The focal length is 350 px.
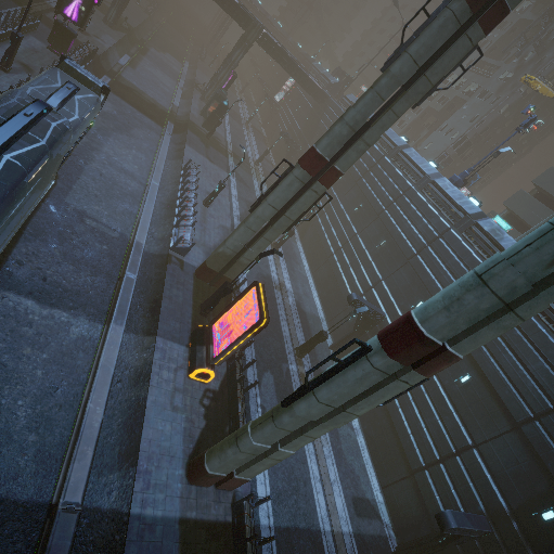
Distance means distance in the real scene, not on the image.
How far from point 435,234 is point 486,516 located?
52.7ft

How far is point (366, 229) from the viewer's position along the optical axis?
30.6 metres

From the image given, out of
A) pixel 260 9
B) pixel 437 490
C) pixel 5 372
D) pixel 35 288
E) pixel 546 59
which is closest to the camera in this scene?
pixel 5 372

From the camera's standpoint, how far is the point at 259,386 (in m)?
19.0

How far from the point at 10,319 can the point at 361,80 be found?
80138mm

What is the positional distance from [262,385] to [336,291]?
13.3 m

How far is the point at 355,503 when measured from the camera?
736 inches

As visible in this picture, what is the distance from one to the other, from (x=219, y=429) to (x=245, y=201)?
908 inches

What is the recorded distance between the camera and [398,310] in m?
24.6

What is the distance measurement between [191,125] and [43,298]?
28.2 m

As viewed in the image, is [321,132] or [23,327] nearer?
[23,327]

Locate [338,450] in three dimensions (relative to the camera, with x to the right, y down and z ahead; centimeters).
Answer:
(344, 962, 2037)

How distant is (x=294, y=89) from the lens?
58496 mm

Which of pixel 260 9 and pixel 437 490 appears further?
pixel 260 9

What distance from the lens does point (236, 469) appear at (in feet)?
43.7

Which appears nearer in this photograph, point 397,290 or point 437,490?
point 437,490

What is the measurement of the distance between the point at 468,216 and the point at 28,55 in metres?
32.7

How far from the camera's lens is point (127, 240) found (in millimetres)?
20280

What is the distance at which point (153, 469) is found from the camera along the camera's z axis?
41.3 feet

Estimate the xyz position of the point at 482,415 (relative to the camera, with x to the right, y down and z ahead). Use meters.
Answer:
(10.49, 6.98, 18.55)

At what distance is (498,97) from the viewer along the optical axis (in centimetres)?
4351

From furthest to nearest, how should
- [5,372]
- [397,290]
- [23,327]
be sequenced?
[397,290] → [23,327] → [5,372]

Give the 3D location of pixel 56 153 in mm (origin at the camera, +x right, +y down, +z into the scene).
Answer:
(-9850, -5559, 14914)
